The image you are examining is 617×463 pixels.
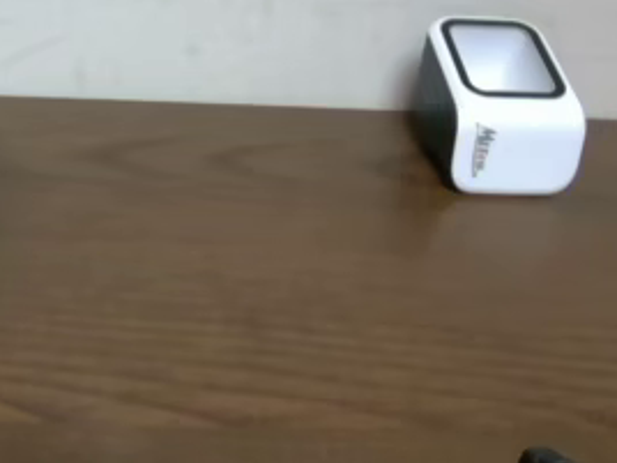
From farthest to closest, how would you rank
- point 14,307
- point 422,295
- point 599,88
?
point 599,88 > point 422,295 > point 14,307

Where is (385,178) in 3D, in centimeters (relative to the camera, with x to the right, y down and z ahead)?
(5.0, -3.6, 52.7)

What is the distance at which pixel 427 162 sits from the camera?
21.89 inches

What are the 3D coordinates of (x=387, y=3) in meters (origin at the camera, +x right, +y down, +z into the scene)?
(0.057, -0.172, 0.580)

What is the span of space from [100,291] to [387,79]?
32.6cm

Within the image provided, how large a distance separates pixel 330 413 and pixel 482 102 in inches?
9.85

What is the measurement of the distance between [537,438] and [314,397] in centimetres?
9.7

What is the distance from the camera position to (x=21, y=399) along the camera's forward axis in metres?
0.311

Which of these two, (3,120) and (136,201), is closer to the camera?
(136,201)

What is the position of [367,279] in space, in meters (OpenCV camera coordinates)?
(0.030, 0.027, 0.424)

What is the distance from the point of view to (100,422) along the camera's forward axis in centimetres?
30.8

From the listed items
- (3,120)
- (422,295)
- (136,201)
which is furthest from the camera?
(3,120)

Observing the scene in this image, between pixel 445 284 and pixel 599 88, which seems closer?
pixel 445 284

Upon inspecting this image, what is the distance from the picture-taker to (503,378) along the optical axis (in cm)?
37.4

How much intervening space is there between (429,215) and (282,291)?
13.2cm

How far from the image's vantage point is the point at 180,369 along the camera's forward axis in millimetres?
342

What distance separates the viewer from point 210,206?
1.532ft

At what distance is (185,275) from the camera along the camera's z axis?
1.324 ft

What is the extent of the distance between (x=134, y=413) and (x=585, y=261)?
0.947 feet

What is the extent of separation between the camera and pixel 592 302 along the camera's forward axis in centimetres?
43.6

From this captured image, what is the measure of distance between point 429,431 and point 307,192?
20.3cm

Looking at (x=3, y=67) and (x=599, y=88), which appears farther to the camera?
(x=599, y=88)

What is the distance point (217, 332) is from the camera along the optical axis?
36.8cm
